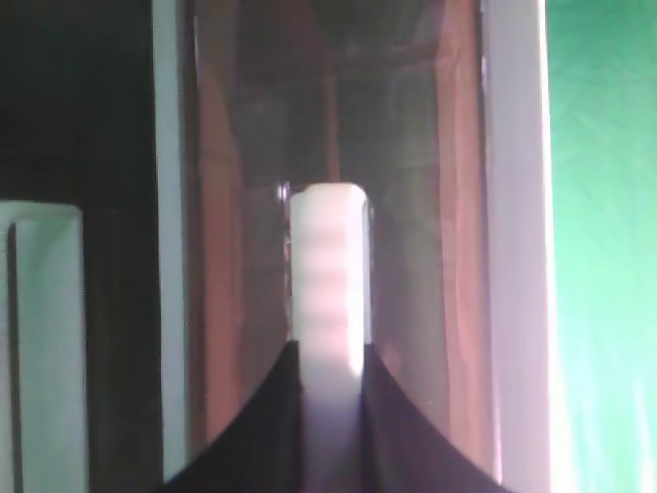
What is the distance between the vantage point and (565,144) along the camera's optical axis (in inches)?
11.81

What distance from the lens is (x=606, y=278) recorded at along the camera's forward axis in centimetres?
30.0

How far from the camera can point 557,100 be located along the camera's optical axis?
0.299 meters

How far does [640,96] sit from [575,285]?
117 millimetres

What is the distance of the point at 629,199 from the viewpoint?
0.298 metres

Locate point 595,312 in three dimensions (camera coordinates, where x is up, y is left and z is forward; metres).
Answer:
(-0.050, -0.156, 0.300)

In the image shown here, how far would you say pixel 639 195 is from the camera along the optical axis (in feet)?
0.978

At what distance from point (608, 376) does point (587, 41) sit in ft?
0.645

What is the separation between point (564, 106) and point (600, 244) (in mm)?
84

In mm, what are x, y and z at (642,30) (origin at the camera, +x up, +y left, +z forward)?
(115, -181, 295)

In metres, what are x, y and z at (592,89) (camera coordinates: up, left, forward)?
(0.081, -0.154, 0.298)

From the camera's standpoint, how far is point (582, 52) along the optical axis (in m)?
0.298

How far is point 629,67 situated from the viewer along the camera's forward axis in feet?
0.972

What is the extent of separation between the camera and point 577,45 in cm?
29.8

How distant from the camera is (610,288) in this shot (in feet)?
0.982
